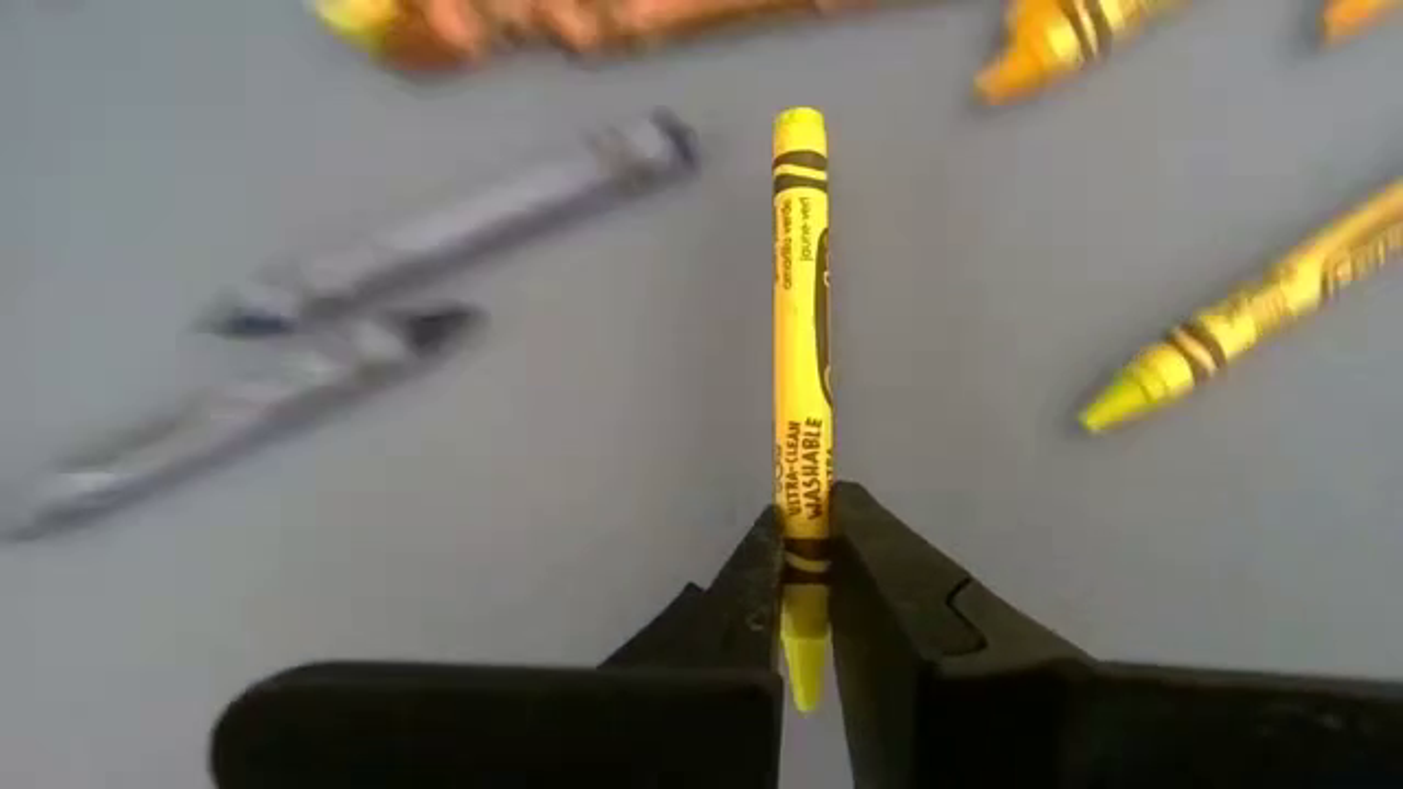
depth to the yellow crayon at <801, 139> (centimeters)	10.4
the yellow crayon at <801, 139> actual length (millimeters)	84
